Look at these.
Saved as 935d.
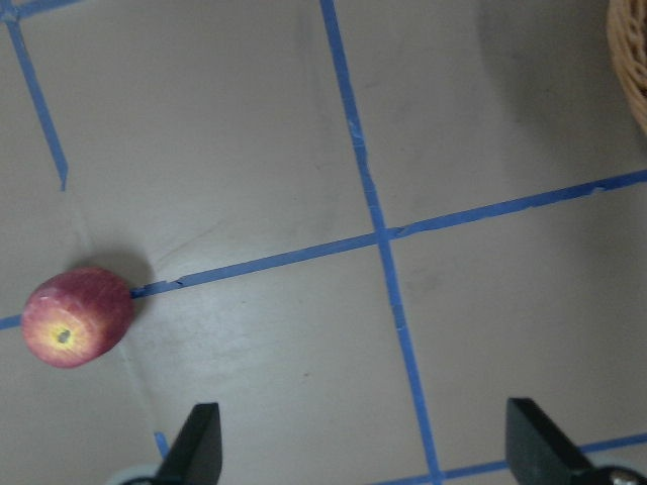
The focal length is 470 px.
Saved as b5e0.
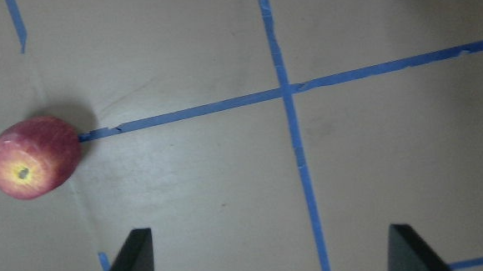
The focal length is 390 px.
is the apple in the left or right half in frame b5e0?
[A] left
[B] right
A
